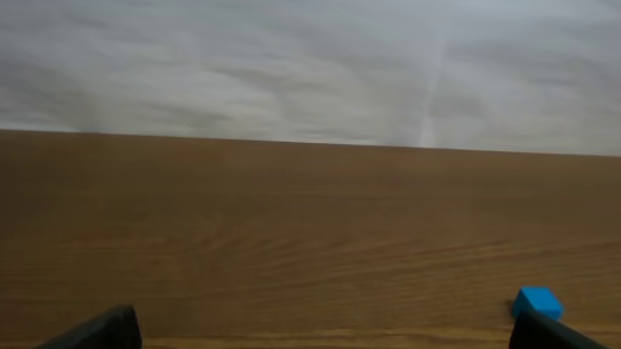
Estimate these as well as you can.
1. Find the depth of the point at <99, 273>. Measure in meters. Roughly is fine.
Somewhere near 0.35 meters.
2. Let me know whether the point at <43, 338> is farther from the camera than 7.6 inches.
Yes.
